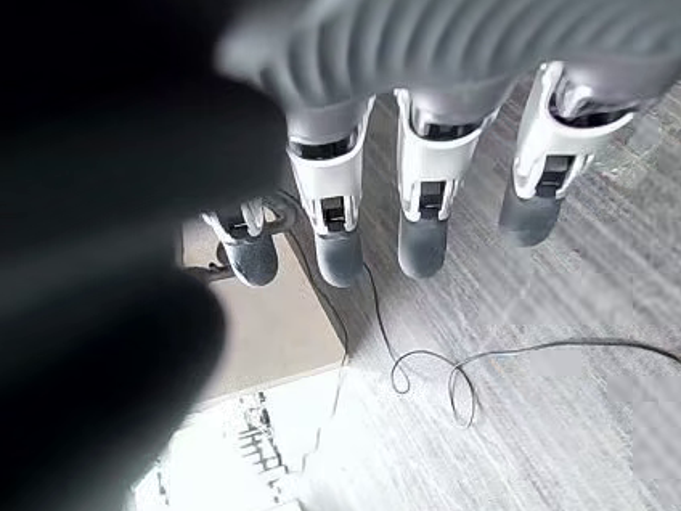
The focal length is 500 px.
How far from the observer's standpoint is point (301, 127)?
10.0cm

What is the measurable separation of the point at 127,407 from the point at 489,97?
81mm

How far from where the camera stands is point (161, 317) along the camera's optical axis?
0.218 feet

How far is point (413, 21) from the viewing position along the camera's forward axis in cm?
6.7

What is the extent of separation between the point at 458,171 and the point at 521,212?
3.0cm

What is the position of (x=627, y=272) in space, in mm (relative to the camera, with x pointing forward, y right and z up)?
(729, 389, -24)

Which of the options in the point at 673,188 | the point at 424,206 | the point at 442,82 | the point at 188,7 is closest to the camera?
the point at 188,7

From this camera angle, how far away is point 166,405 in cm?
6.8

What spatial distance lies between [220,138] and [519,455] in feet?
3.084

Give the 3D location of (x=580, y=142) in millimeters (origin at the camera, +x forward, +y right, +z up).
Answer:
(117, 52, 25)

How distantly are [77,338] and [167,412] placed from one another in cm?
1.7

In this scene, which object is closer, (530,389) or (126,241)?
(126,241)

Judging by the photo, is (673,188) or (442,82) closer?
(442,82)

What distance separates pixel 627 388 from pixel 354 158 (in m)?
0.749

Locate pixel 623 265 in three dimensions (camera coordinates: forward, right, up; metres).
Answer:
(0.733, 0.387, -0.016)

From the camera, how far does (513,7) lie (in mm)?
67

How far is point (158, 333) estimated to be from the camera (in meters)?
0.066

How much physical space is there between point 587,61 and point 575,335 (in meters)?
0.789

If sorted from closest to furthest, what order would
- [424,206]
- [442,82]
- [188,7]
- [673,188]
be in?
[188,7] → [442,82] → [424,206] → [673,188]

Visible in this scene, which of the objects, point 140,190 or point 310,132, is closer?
point 140,190

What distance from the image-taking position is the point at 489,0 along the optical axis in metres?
0.066

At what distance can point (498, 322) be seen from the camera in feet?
2.981

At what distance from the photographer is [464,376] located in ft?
3.167
